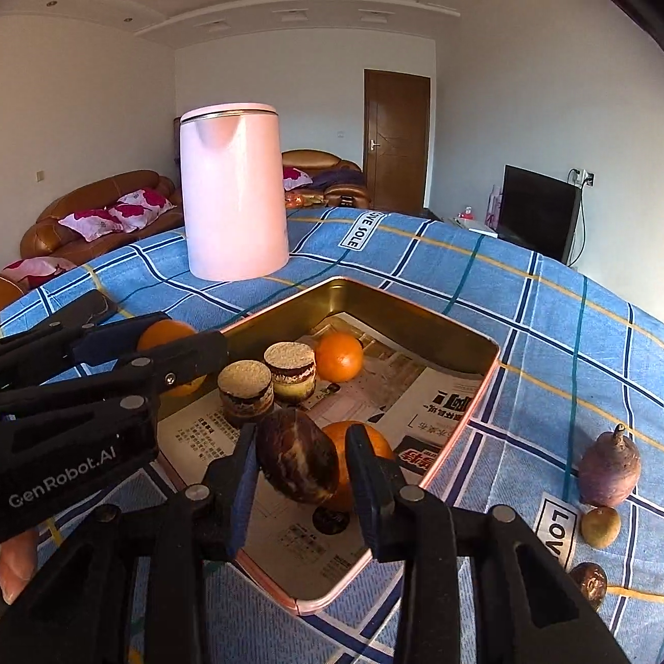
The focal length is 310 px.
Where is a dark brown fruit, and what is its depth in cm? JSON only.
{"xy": [295, 455], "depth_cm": 9.9}
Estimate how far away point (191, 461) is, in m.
0.17
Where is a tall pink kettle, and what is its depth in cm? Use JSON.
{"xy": [230, 144], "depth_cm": 27.5}
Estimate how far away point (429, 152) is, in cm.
337.5
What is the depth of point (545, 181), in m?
1.07
